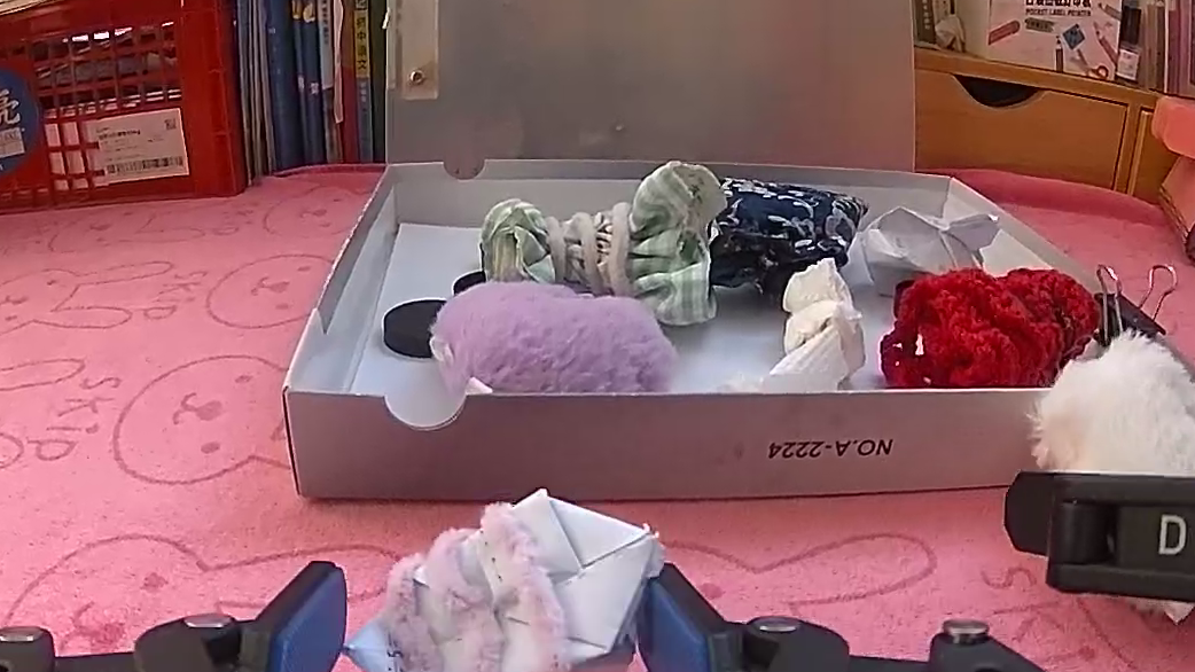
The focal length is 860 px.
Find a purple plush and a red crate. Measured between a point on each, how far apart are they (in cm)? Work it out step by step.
Purple plush: at (516, 337), depth: about 24.2 cm
Red crate: at (147, 52), depth: about 46.5 cm
Offset across the image: about 28.7 cm
Depth offset = 46.5 - 24.2 = 22.3 cm
Total distance = sqrt(offset across the image^2 + depth offset^2) = sqrt(28.7^2 + 22.3^2) = 36.3 cm
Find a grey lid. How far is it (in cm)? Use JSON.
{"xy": [593, 0], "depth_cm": 46.1}
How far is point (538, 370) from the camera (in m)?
0.239
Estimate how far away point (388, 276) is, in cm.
36.3
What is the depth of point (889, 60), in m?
0.450
